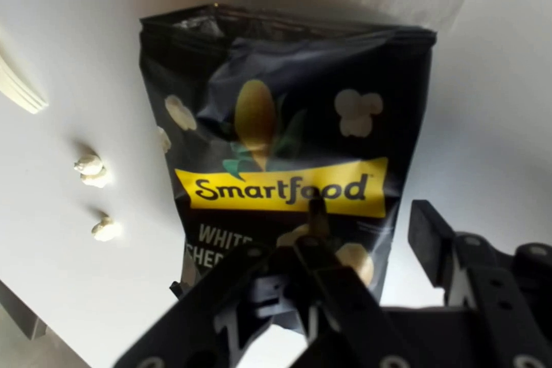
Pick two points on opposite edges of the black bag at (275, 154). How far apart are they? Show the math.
Actual size ~ 10.5 cm
Endpoints: (164, 142), (407, 170)
Apparent size = sqrt((407 - 164)**2 + (170 - 142)**2) = 245 px
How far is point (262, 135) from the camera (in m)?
0.146
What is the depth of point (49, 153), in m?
0.289
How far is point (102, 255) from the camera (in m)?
0.323
